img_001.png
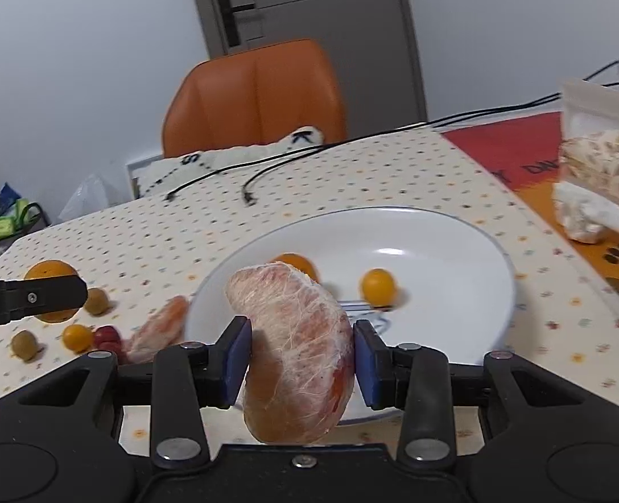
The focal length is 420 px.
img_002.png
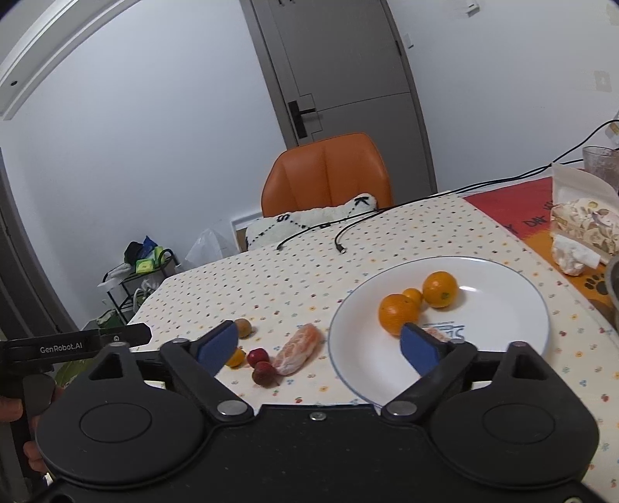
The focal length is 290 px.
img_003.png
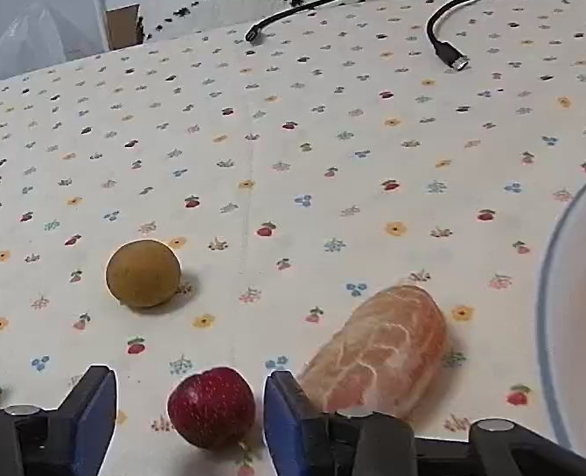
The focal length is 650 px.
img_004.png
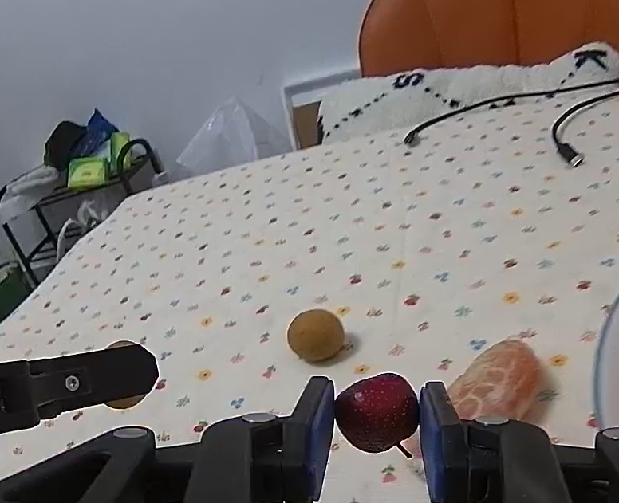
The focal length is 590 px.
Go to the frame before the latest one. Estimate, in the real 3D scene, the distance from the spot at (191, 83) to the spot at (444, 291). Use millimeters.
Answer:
246 mm
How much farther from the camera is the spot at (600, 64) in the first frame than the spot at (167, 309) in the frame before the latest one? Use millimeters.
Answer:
453 mm
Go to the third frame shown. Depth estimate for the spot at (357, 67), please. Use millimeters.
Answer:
377 mm
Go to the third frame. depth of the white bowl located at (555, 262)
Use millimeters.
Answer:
166 mm
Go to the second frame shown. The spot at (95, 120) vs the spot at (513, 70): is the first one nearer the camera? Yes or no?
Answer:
no
